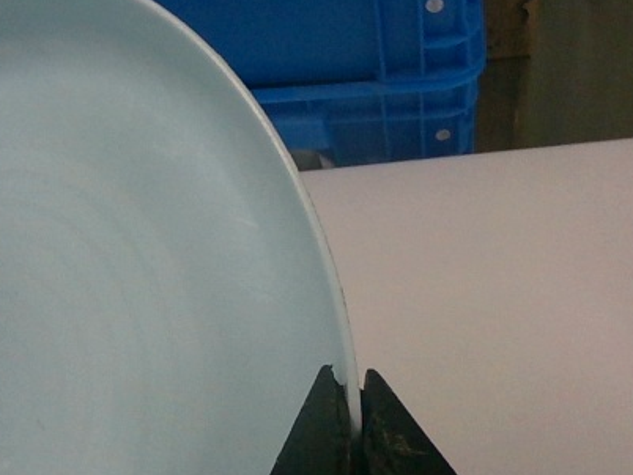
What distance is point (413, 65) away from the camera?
0.422 metres

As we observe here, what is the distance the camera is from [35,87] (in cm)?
13.5

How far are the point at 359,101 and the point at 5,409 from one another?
35.4 centimetres

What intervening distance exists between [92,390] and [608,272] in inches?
13.02

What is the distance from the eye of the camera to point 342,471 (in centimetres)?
7.7

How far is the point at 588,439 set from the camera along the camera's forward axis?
31.8 cm

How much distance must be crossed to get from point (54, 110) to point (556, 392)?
0.962 feet

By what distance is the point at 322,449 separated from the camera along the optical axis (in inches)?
3.07

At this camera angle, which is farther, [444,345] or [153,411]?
[444,345]

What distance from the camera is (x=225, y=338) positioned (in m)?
0.117

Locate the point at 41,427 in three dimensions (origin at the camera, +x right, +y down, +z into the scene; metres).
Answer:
(-0.057, 0.039, 0.127)

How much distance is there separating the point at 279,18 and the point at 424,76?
10.2 centimetres

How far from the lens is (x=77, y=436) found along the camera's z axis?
124 mm

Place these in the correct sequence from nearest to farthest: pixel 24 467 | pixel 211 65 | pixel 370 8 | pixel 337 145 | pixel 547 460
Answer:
pixel 211 65 → pixel 24 467 → pixel 547 460 → pixel 370 8 → pixel 337 145

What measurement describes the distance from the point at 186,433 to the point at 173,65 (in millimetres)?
69

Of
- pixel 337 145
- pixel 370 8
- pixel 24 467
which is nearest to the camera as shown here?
pixel 24 467

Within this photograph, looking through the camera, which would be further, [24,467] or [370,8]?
[370,8]

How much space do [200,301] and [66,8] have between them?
0.064 meters

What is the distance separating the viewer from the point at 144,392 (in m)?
0.121

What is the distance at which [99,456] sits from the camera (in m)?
0.122

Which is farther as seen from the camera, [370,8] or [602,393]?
[370,8]

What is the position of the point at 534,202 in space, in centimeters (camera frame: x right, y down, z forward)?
(14.0, -2.3, 41.3)

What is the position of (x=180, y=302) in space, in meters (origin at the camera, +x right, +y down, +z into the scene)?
(-0.026, 0.013, 0.121)
